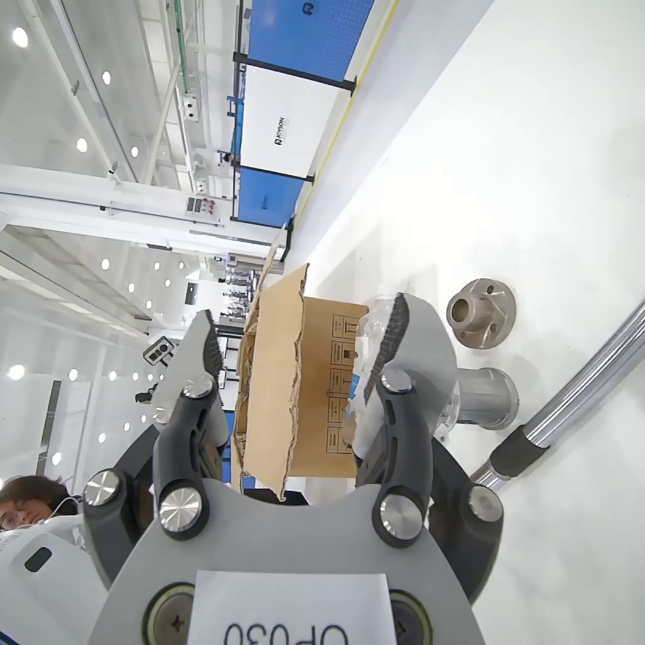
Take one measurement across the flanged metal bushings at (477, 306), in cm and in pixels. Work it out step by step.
Real size ≈ 4.6 cm
Endpoints: (463, 288), (503, 339)
Size in pixels = √((503 - 463)² + (339 - 288)²) = 65 px
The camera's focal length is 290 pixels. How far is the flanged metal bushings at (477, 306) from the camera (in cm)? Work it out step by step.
Depth = focal length · real size / size in pixels = 290 · 4.6 / 65 = 20.5 cm
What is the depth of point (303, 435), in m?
0.371
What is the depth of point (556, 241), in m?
0.172
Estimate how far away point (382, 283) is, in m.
0.401
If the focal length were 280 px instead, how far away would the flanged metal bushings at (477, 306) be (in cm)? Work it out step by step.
Depth = focal length · real size / size in pixels = 280 · 4.6 / 65 = 19.8 cm
